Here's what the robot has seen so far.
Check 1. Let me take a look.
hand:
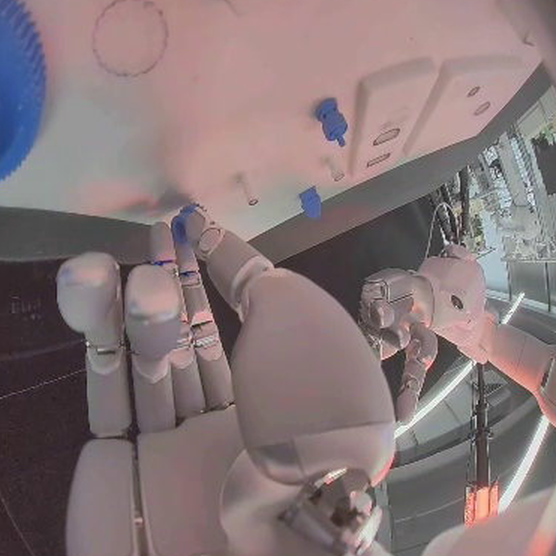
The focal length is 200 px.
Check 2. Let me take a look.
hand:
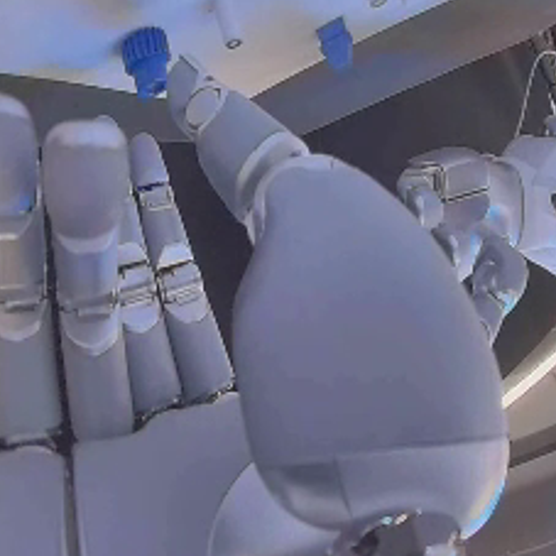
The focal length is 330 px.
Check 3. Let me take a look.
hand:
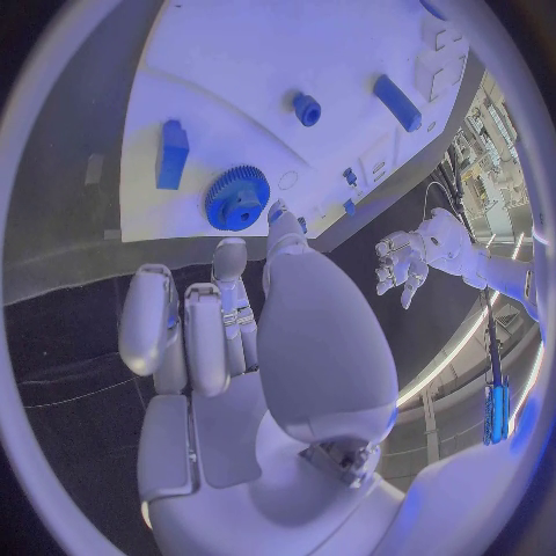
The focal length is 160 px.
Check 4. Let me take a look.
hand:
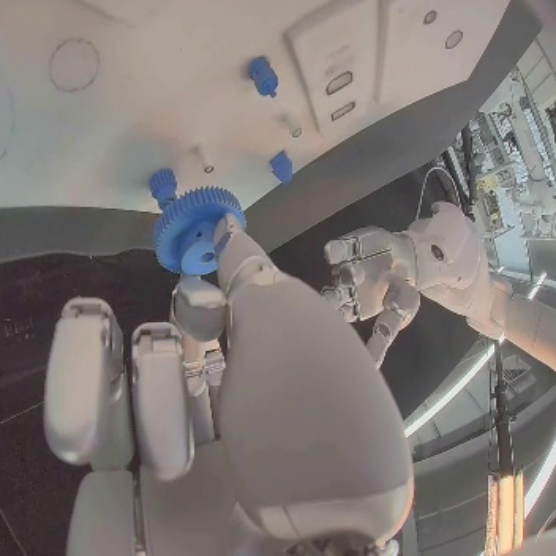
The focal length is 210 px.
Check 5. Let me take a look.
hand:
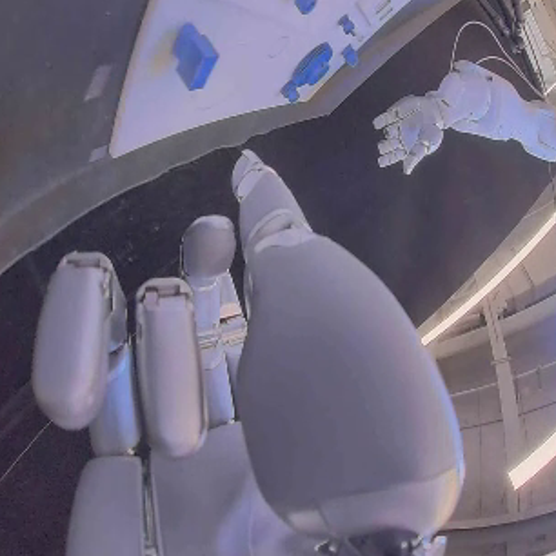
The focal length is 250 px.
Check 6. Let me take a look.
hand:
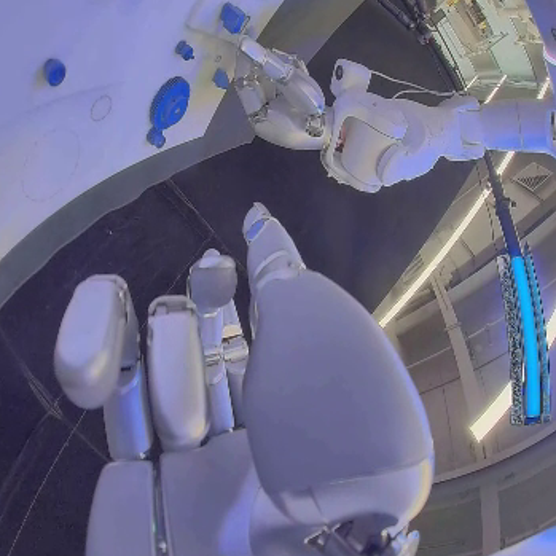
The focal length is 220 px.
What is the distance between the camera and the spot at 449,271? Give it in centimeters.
281.7

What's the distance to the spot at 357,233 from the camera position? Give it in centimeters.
118.8

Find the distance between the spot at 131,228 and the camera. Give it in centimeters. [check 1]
12.9

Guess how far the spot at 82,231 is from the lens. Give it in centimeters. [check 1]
9.4

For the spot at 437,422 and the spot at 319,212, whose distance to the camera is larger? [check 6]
spot at 437,422

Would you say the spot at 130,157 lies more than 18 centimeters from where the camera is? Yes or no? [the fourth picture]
no

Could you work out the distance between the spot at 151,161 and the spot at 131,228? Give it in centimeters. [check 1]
7.0

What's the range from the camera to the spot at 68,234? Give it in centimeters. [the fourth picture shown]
12.8

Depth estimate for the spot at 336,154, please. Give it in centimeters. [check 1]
16.5

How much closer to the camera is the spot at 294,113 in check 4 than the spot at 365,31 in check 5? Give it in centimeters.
12.0

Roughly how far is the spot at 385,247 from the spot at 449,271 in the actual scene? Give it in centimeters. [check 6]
264.9

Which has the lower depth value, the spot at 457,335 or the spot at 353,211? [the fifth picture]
spot at 353,211

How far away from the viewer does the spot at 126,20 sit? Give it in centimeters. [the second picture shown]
10.6

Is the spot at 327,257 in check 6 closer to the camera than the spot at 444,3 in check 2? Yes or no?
no

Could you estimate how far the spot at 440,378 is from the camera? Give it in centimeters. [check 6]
222.3

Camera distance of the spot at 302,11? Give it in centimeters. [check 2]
15.9

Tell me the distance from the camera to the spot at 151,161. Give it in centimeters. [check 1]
8.4

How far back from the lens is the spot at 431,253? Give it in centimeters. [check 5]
117.6

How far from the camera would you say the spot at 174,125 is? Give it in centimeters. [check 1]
7.3

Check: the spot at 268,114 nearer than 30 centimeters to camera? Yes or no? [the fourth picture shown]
yes

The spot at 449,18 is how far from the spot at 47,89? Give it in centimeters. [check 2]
32.3

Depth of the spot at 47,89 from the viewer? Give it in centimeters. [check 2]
12.4

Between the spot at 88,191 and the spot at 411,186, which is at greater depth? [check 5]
spot at 411,186

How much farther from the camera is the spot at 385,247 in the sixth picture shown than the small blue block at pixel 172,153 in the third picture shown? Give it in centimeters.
116.2

